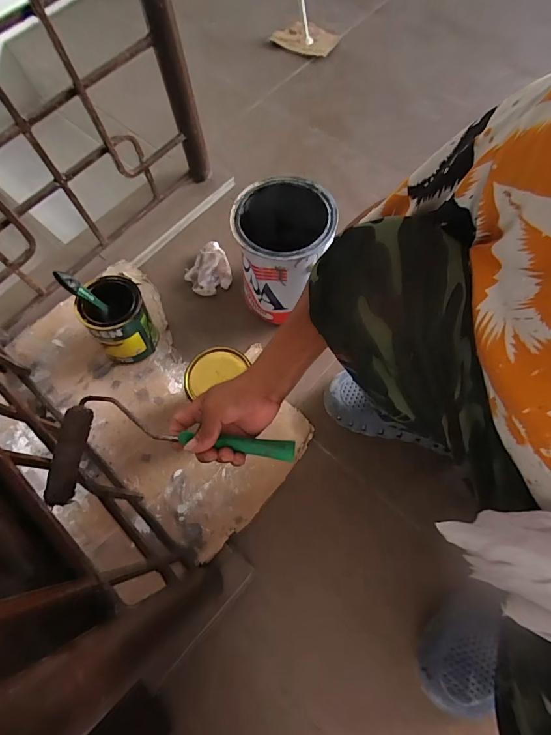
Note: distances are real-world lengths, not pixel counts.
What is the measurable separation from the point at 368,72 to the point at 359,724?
53.93 inches

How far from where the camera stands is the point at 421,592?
0.581 m

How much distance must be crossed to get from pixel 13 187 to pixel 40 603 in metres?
1.640

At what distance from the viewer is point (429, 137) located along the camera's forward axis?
3.408 ft

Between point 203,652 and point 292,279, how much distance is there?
582 mm

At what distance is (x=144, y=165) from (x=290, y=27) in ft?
2.619

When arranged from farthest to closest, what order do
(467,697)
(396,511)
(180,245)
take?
1. (180,245)
2. (396,511)
3. (467,697)

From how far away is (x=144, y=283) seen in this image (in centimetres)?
82.9

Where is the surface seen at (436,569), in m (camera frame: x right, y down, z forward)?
(0.246, 0.309, 0.582)

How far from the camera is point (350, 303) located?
275 mm

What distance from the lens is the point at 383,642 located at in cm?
56.7

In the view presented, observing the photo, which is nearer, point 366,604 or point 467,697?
point 467,697

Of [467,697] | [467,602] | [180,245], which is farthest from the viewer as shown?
[180,245]

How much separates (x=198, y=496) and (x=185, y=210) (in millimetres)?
626

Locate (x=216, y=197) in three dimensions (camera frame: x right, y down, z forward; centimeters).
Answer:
(-13.9, -40.1, 89.7)

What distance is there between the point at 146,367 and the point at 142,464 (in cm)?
18.9

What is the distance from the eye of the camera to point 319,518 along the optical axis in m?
0.646

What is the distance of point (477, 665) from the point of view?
0.500 meters

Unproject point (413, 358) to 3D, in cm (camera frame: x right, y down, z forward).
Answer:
(10.5, -0.7, 28.9)

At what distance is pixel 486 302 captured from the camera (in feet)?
0.877

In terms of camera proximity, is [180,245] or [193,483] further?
[180,245]

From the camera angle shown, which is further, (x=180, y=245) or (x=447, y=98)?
(x=447, y=98)

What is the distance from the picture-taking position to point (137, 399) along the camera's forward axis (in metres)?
0.690
